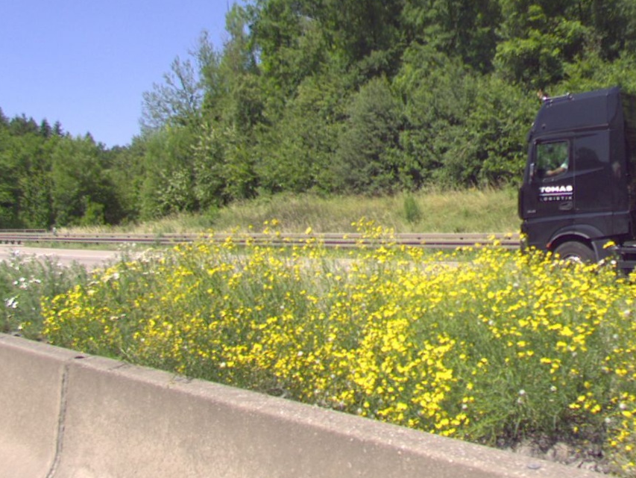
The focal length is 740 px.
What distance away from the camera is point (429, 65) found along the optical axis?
42.5m

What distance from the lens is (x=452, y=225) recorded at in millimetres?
30127

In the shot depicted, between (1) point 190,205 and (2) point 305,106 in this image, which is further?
(1) point 190,205

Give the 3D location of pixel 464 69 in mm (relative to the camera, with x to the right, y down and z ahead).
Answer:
(8152, -9154, 40480)

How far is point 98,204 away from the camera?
72.3 meters

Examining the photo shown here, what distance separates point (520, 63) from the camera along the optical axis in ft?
116

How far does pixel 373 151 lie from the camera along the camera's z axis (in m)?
37.9

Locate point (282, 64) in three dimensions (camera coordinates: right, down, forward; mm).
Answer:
(-2859, -13780, 61061)

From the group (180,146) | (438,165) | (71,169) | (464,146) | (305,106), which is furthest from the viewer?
(71,169)

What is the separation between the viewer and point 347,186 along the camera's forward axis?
38834mm

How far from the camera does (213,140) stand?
49755 millimetres

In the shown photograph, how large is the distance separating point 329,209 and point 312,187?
552 centimetres

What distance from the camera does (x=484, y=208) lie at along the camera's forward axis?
30.4 metres

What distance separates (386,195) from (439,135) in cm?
423

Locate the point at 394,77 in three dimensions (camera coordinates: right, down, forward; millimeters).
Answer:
(4685, -9555, 44746)

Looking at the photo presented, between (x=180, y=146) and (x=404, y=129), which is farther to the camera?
(x=180, y=146)

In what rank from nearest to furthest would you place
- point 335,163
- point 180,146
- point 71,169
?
point 335,163, point 180,146, point 71,169

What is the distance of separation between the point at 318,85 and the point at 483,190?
14.9 meters

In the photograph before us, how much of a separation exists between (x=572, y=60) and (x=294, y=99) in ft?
82.7

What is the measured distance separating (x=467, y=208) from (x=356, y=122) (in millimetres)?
10131

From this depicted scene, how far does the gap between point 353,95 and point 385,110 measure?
4884 mm

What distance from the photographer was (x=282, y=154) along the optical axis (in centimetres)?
4456

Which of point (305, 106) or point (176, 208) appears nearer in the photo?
point (305, 106)
